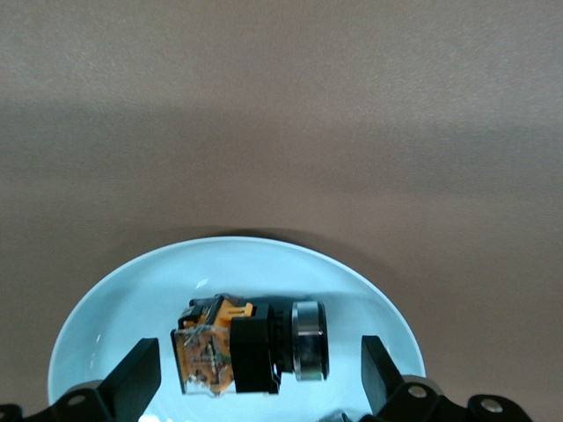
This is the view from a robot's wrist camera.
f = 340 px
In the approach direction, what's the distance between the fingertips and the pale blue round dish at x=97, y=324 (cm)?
0.6 centimeters
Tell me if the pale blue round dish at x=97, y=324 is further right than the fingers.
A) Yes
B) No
B)
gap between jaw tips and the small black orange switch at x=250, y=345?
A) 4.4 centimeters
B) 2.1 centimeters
B)
